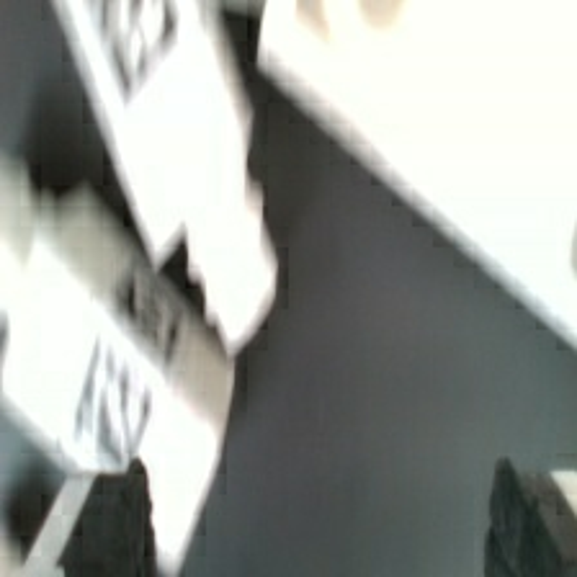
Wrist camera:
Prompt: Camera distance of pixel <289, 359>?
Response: 6.1 in

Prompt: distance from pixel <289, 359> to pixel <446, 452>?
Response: 2.6 in

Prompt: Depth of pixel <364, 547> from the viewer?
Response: 6.7 in

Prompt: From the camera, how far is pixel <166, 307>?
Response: 5.6 in

